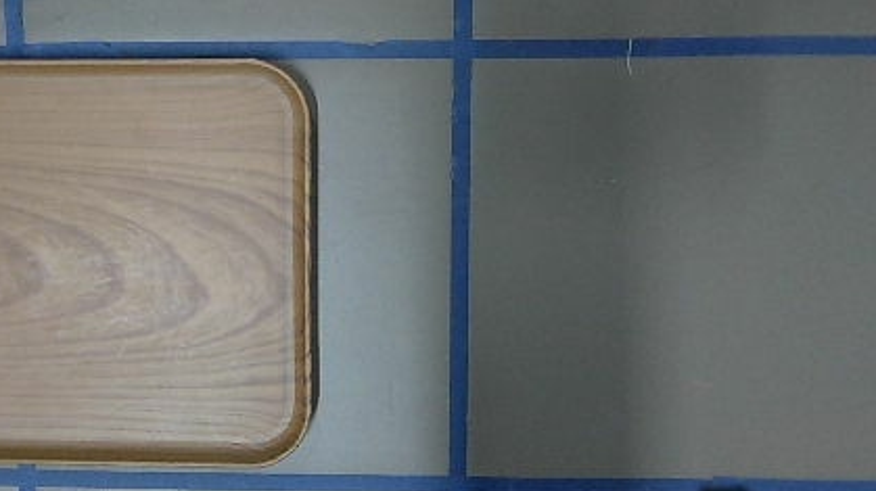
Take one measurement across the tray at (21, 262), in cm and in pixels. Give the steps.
Real span: about 22.2 cm
Edge pixels: (31, 63), (31, 458)
Span in pixels = 458 - 63 = 395 px
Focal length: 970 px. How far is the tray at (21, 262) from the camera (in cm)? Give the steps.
Depth = focal length * real span / span in pixels = 970 * 22.2 / 395 = 54.5 cm
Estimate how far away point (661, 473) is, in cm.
52.8
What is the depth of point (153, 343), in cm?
53.5
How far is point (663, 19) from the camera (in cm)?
50.8
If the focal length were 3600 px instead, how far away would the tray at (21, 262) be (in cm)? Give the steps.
Depth = focal length * real span / span in pixels = 3600 * 22.2 / 395 = 202.3 cm
